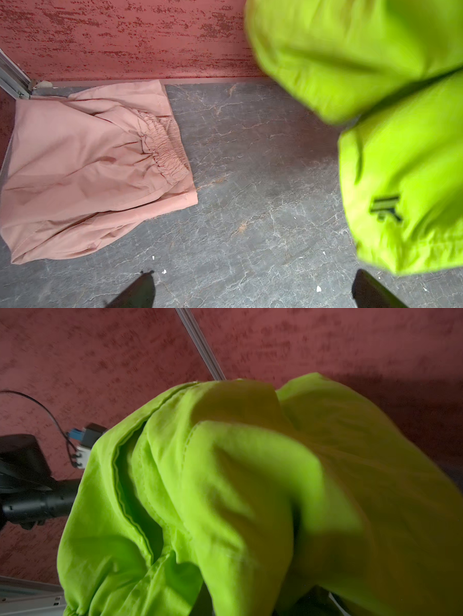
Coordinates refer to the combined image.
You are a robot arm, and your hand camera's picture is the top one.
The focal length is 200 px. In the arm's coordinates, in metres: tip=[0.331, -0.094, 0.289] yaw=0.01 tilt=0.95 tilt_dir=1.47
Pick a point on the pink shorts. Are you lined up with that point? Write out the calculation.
Pink shorts: pixel (94, 175)
Spot straight below the gripper: (227, 281)
Gap right in the image ≈ -0.221 m
Gap up in the image ≈ 0.142 m
Image right, in the arm's axes = (cos(yaw), sin(yaw)) = (cos(0.01), sin(0.01)) = (1.000, 0.010)
Image up, in the arm's axes = (-sin(yaw), cos(yaw)) = (-0.010, 1.000)
Move = gap right × image right + gap up × image up = -0.221 × (1.000, 0.010) + 0.142 × (-0.010, 1.000) = (-0.222, 0.140) m
Goal = tip + move = (0.331, -0.094) + (-0.222, 0.140) = (0.109, 0.046) m
Distance to move = √((-0.222)² + 0.140²) = 0.262 m
Lined up (within 0.02 m)? 0.262 ≥ 0.02, so no
